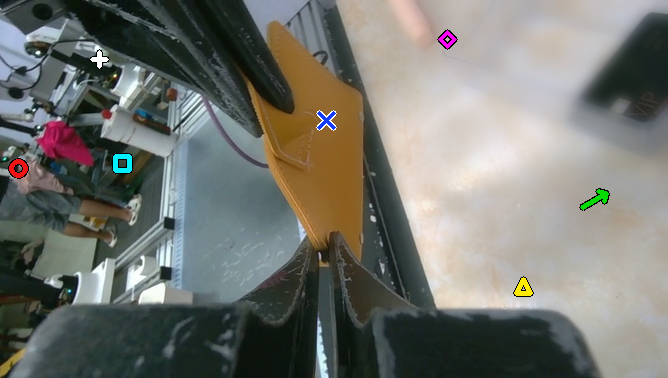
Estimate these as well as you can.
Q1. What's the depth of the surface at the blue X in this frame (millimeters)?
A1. approx. 147 millimeters

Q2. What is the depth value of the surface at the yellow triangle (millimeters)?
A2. approx. 303 millimeters

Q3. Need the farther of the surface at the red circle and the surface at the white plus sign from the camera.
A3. the surface at the red circle

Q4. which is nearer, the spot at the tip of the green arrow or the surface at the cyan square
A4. the spot at the tip of the green arrow

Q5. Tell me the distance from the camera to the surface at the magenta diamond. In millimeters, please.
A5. approx. 440 millimeters

